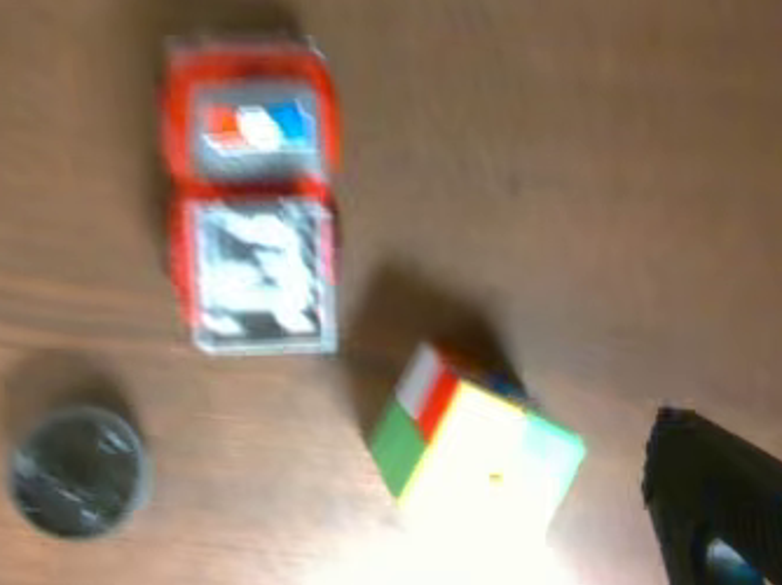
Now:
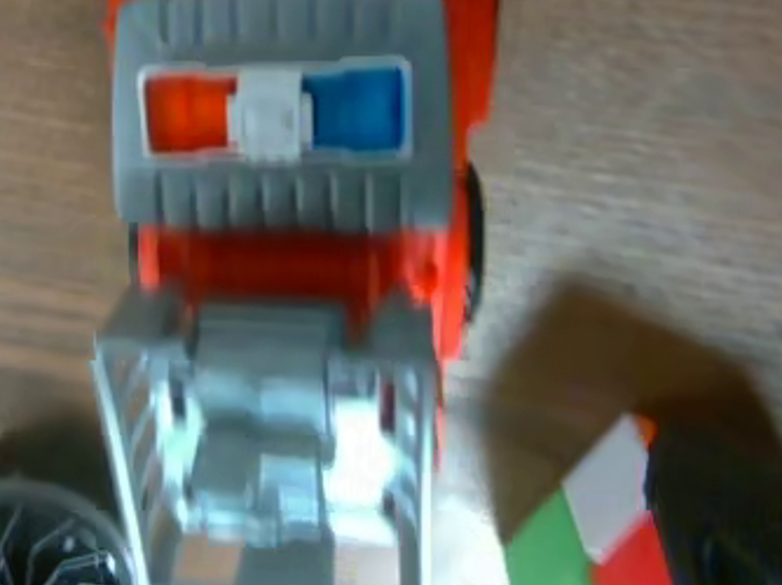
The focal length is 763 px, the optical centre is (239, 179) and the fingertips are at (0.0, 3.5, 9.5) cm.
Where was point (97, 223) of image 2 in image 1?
[130, 249]
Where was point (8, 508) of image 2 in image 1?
[75, 422]
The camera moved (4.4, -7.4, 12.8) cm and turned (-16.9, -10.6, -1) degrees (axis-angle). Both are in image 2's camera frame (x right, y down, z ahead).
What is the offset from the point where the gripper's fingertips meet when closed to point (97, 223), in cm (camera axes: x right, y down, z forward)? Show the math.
Same point in image 1: (130, 249)
Lens distortion: small
With the camera's turn undone = (130, 249) rotated by (16.9, 10.6, 1) degrees = (273, 21)
Parallax in y = 21 - 223 = -202 px
Pixels from centre = 21 - 179 = -158 px
Depth = (focal length · move down - pixels from centre · move ahead) / parallax = (763 · (-7.4) - (-158) · 12.8) / (-202) = (-5646.2 - (-2022.4)) / (-202) = -3623.8 / (-202) = 17.9 cm
Right of the camera = (x - centre x) · depth / focal length = (97 - 239) · 17.9 / 763 = -3.3 cm
Down from the camera = (y - centre y) · depth / focal length = (223 - 179) · 17.9 / 763 = 1.0 cm
Offset = (right, down, depth) - fingertips = (-3.3, 1.0, 17.9) - (0.0, 3.5, 9.5) = (-3.3, -2.5, 8.4) cm
Between the fingers? no
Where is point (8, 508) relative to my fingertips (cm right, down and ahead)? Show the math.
Same point in image 1: (75, 422)
Lens distortion: small
With the camera's turn undone = (75, 422) rotated by (16.9, 10.6, 1) degrees = (222, 185)
Parallax in y = 185 - 508 = -323 px
Pixels from centre = 185 - 179 = 6 px
Depth = (focal length · move down - pixels from centre · move ahead) / parallax = (763 · (-7.4) - 6 · 12.8) / (-323) = (-5646.2 - 76.8) / (-323) = -5723 / (-323) = 17.7 cm
Right of the camera = (x - centre x) · depth / focal length = (8 - 239) · 17.7 / 763 = -5.4 cm
Down from the camera = (y - centre y) · depth / focal length = (508 - 179) · 17.7 / 763 = 7.6 cm
Offset = (right, down, depth) - fingertips = (-5.4, 7.6, 17.7) - (0.0, 3.5, 9.5) = (-5.4, 4.1, 8.2) cm
Between the fingers? no
